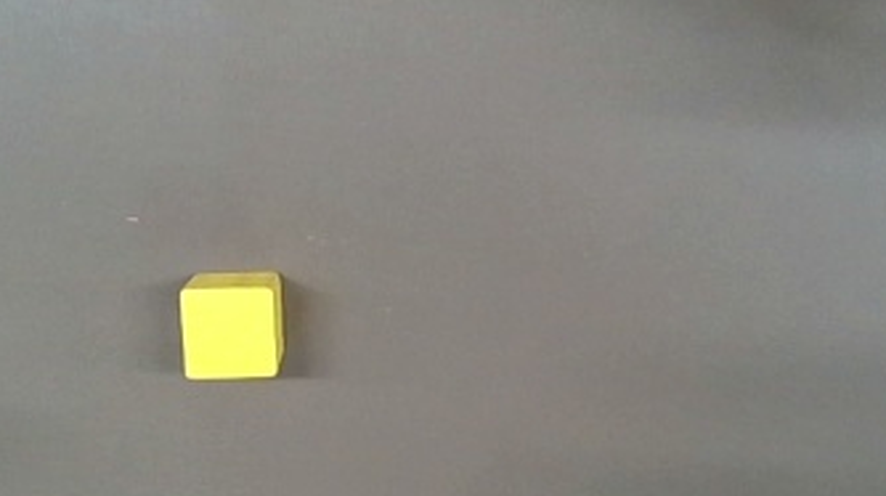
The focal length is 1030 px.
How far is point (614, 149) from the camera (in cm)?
57.5
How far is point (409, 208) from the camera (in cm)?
58.3
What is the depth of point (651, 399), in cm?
59.6
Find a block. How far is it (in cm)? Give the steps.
Pixel: (232, 309)
Opposite edges: (232, 274), (232, 377)
Size in pixels = 377 - 274 = 103 px
True size ≈ 5.5 cm
Depth = focal length * true size / size in pixels = 1030 * 5.5 / 103 = 55.0 cm
